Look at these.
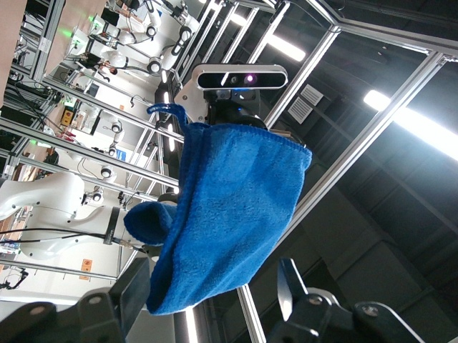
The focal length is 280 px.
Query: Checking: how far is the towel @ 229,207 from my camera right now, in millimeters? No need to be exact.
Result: Its depth is about 189 mm.
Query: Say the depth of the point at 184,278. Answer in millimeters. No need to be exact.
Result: 170 mm from the camera.
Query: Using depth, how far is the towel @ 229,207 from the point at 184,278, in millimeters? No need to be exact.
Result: Just about 53 mm.
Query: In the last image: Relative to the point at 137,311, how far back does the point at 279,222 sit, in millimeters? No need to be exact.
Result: The point at 279,222 is 91 mm farther back.
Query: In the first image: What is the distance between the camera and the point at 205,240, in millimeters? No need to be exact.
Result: The camera is 180 mm from the point at 205,240.
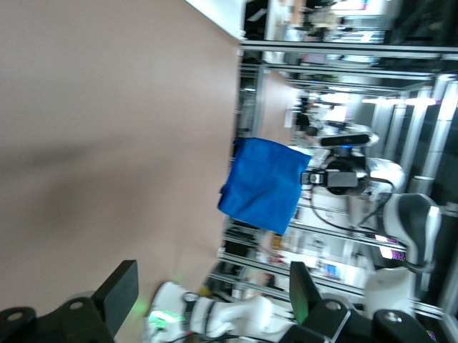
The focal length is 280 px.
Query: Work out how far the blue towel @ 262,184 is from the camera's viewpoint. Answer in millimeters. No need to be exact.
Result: I'd estimate 537 mm.
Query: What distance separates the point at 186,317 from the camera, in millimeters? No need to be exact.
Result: Depth: 906 mm.
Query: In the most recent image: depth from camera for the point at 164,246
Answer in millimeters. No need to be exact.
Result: Depth: 960 mm.
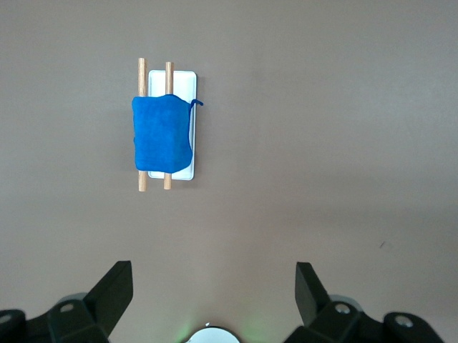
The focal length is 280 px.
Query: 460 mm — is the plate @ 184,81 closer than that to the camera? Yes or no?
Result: No.
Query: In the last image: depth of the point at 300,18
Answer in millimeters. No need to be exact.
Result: 574 mm or so.
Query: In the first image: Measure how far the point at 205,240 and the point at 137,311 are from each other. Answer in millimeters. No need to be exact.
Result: Somewhere around 60 mm.
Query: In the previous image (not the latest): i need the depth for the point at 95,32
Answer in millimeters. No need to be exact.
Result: 540 mm or so.
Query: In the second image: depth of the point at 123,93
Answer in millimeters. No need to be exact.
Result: Somewhere near 640 mm.
